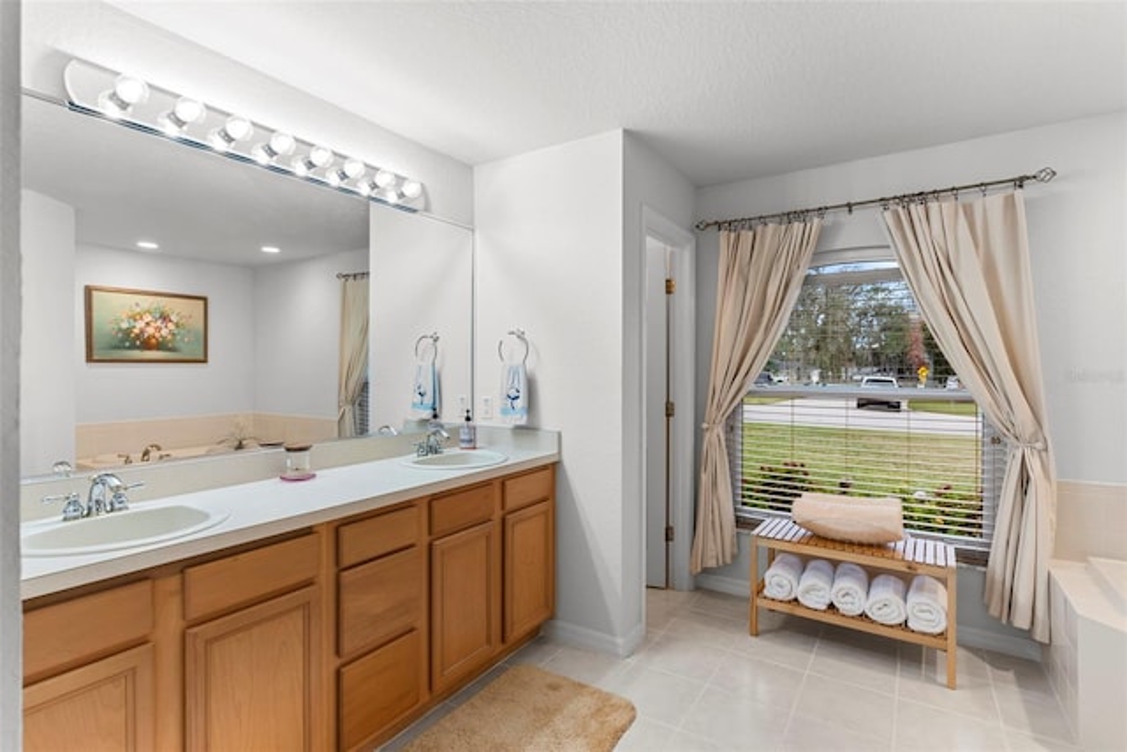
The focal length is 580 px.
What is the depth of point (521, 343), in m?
2.98
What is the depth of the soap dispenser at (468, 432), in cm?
304.9
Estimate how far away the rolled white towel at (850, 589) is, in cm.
264.6
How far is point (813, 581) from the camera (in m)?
2.72
